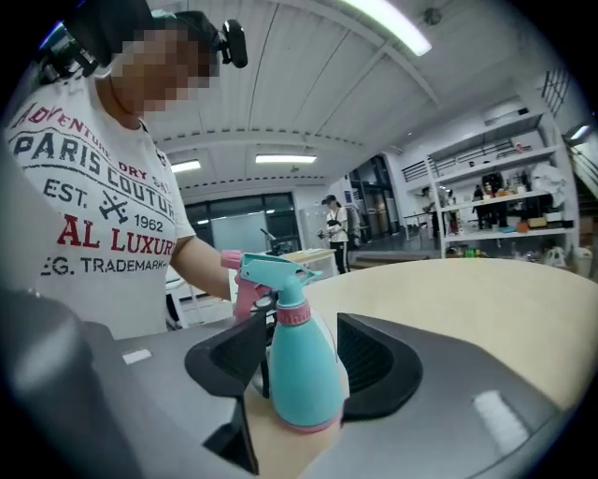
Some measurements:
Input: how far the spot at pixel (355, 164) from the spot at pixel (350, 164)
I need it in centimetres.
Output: 14.5
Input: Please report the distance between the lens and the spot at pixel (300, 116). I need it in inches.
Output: 70.8
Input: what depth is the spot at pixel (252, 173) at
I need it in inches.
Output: 132.2
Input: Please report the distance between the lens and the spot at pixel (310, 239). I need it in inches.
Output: 151.7
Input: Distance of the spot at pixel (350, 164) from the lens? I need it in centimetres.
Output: 334.5
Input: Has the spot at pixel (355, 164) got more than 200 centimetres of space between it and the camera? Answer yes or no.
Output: Yes
